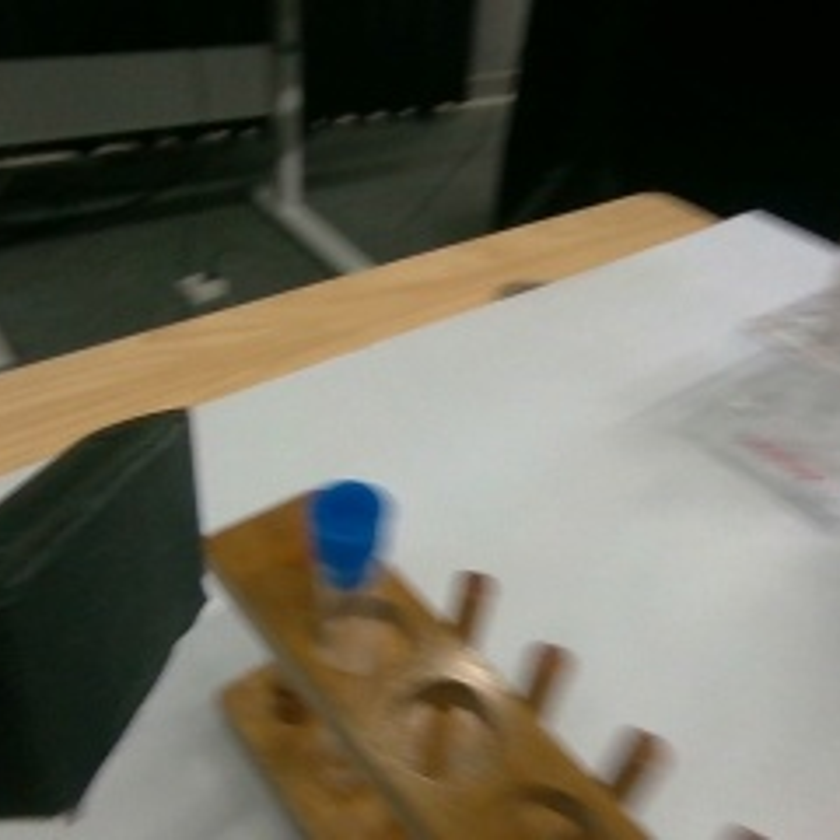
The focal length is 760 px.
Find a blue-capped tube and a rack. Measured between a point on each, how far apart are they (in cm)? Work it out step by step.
Blue-capped tube: pixel (348, 526), depth: about 15.1 cm
Rack: pixel (456, 719), depth: about 17.4 cm
Difference in the image plane: about 5.2 cm
Depth difference = 17.4 - 15.1 = 2.3 cm
Distance = sqrt(difference in the image plane^2 + depth difference^2) = sqrt(5.2^2 + 2.3^2) = 5.7 cm
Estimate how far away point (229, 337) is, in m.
0.436
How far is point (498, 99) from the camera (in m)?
2.788
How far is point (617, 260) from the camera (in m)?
0.537
